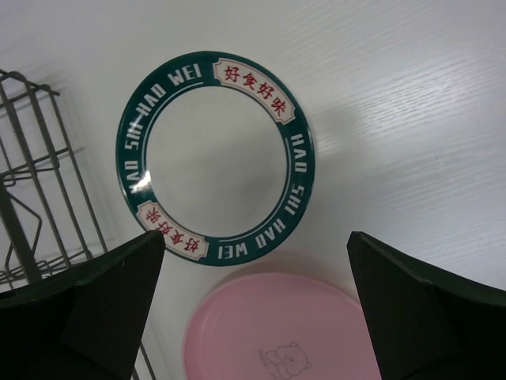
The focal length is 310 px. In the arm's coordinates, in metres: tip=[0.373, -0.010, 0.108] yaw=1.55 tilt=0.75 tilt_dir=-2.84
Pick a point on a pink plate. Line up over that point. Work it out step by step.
Pink plate: at (267, 326)
Where the gripper would land: (293, 199)
Gap right in the picture ≈ -0.024 m
Gap up in the picture ≈ -0.124 m
Picture right, in the arm's axes = (cos(yaw), sin(yaw)) = (cos(1.55), sin(1.55)) = (0.021, 1.000)
Picture up, in the arm's axes = (-sin(yaw), cos(yaw)) = (-1.000, 0.021)
Move = gap right · picture right + gap up · picture up = -0.024 · (0.021, 1.000) + (-0.124) · (-1.000, 0.021) = (0.123, -0.027) m
Target = tip + move = (0.373, -0.010) + (0.123, -0.027) = (0.496, -0.037) m
Length of the move = √(0.123² + (-0.027)²) = 0.126 m
Lined up before moving (within 0.02 m)? 0.126 ≥ 0.02, so no
